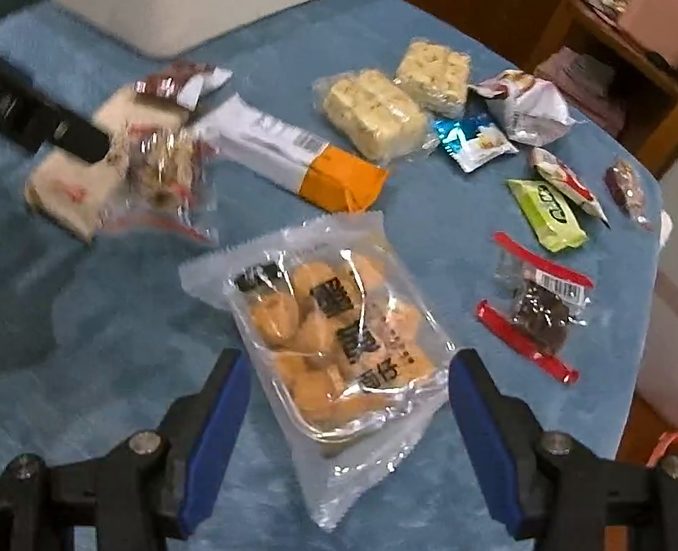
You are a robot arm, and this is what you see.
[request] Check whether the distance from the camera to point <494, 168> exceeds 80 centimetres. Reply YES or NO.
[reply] NO
